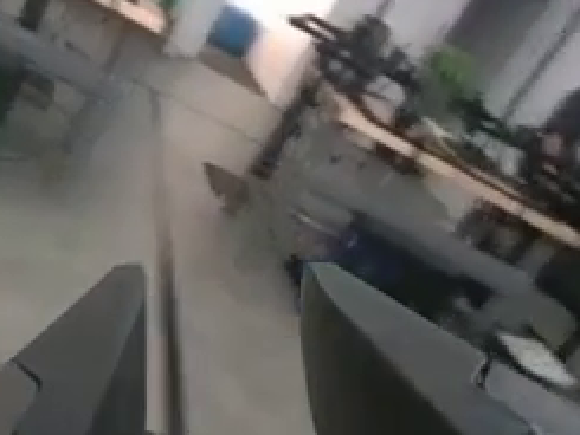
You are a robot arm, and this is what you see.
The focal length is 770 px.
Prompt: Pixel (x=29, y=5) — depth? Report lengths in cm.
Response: 298.5cm.

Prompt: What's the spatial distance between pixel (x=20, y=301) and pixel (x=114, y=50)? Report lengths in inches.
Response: 48.7in.

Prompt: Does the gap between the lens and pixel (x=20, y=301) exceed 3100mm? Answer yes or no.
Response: No.

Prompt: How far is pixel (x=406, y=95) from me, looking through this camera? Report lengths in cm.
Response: 352.7cm.

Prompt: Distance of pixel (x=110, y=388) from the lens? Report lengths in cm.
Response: 6.9cm.

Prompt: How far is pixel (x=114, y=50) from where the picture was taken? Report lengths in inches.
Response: 125.0in.

